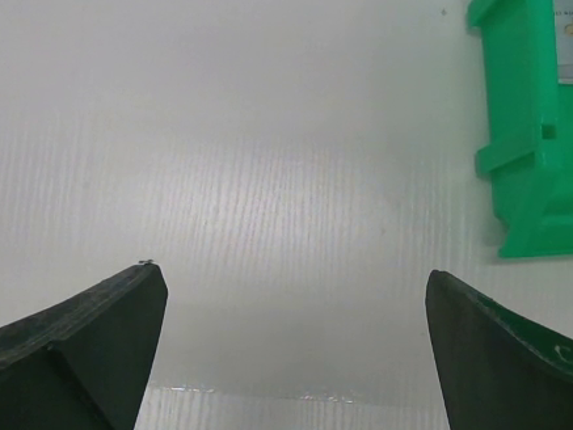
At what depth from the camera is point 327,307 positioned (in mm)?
292

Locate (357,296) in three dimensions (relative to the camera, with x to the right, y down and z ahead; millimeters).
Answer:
(41, 47, 293)

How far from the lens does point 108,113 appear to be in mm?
305

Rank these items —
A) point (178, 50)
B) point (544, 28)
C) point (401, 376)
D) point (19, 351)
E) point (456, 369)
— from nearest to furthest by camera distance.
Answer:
point (19, 351) → point (456, 369) → point (544, 28) → point (401, 376) → point (178, 50)

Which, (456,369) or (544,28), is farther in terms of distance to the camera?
(544,28)

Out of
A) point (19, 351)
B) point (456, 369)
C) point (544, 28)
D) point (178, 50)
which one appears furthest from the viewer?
point (178, 50)

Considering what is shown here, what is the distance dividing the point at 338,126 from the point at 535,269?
0.143 meters

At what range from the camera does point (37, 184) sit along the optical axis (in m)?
0.300

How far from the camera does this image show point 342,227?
0.297m

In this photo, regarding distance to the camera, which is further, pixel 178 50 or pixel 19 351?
pixel 178 50

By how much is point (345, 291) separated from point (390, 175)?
73 millimetres

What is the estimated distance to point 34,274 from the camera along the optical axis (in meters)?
0.294

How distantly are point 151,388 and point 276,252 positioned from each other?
102 millimetres

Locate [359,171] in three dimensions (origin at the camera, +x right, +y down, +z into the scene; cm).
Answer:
(4.3, -2.6, 30.1)

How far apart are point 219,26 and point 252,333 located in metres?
0.182

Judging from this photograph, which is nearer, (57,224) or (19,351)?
(19,351)

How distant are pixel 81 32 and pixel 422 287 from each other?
252 mm

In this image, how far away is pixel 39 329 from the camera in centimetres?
9.5

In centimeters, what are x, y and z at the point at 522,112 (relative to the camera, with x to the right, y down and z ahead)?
(11.9, -5.2, 25.3)

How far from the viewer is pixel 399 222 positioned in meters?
0.297

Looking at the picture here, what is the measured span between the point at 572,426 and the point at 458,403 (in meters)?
0.053

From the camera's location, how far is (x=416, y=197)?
0.299 m

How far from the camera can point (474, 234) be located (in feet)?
0.973
